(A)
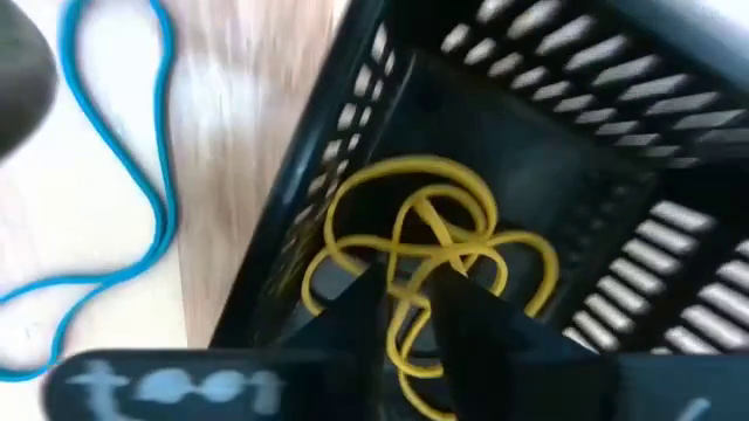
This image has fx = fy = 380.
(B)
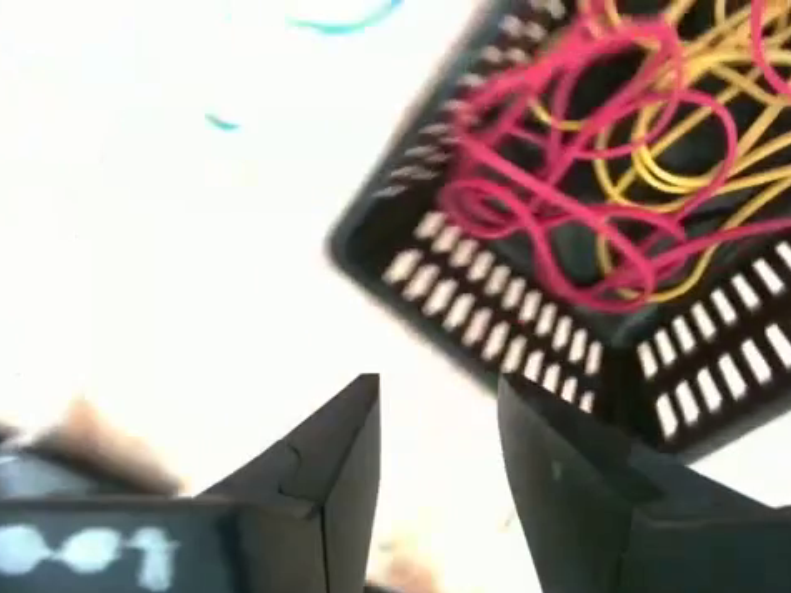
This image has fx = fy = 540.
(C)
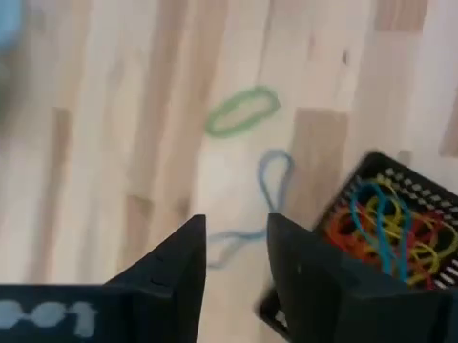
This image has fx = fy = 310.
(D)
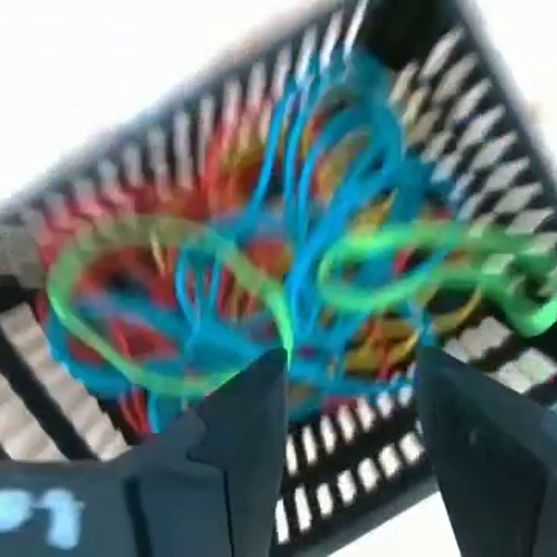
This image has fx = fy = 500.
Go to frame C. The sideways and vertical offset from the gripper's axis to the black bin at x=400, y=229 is 14.1 cm to the right and 7.0 cm down.
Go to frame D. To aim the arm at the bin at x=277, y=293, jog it 2.0 cm to the left and 0.3 cm up.
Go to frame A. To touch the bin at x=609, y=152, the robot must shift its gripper 5.7 cm to the right, 3.5 cm up and 1.1 cm forward.
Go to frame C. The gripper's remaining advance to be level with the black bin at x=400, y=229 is 12.1 cm.
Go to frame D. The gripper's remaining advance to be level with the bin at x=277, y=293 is 3.9 cm.
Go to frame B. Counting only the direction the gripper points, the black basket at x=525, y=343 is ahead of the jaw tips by 5.0 cm.
